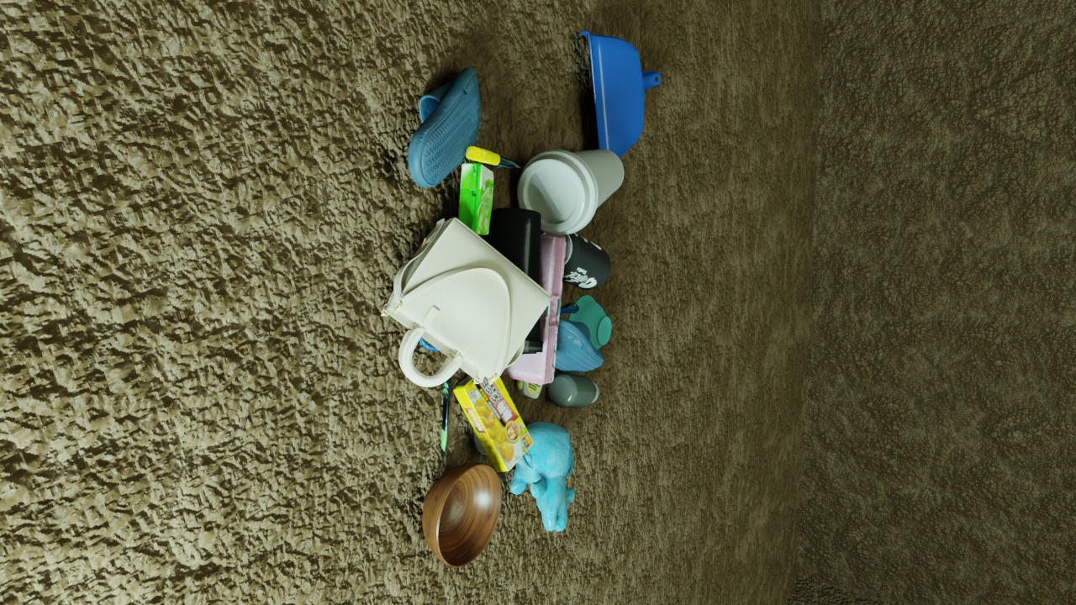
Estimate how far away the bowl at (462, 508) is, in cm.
111.0
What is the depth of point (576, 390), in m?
1.36
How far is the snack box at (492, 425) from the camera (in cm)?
116.6
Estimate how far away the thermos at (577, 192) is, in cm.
125.0
